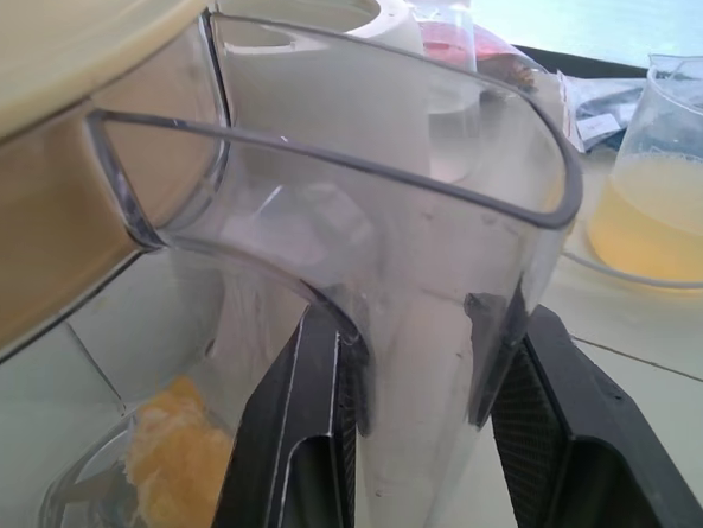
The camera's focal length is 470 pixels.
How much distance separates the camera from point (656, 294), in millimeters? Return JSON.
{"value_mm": 283}

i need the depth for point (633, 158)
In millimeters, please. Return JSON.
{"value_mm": 275}

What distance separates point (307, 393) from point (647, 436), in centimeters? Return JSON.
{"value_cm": 4.5}

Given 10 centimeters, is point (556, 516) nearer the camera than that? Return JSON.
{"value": true}

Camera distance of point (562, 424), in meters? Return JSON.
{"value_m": 0.061}

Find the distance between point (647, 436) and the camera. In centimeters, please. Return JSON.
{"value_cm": 6.2}

